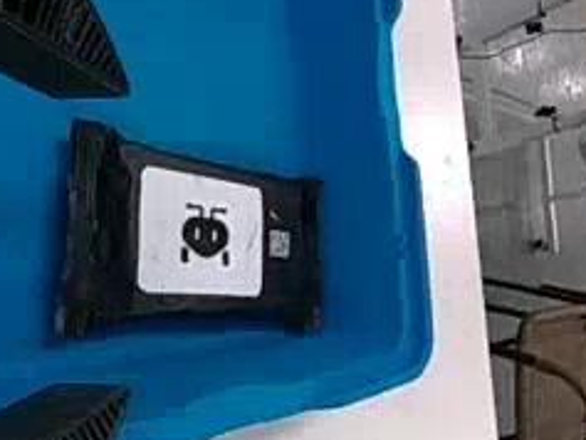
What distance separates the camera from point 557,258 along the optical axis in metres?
2.268

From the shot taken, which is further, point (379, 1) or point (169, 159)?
point (379, 1)

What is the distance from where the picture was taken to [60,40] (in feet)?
0.491

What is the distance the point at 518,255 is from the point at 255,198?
198.3cm

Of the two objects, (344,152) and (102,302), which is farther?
(344,152)

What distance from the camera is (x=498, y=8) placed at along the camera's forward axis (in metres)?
2.251

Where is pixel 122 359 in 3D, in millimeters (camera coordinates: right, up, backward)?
(-78, -64, -248)

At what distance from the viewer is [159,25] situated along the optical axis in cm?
29.2

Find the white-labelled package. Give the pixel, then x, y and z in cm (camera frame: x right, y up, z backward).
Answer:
(201, 236), at (-4.4, -0.8, -26.3)

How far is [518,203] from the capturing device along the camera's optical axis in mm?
2105

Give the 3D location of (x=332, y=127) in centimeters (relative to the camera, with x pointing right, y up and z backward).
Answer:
(2.4, 5.5, -32.1)

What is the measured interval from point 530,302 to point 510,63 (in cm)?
102.0

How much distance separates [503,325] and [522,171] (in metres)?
0.655

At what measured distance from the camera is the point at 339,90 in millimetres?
318

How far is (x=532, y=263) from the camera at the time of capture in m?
2.120

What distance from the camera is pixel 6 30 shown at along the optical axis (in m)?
0.137

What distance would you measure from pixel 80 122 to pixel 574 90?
9.745ft

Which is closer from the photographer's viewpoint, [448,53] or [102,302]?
[102,302]
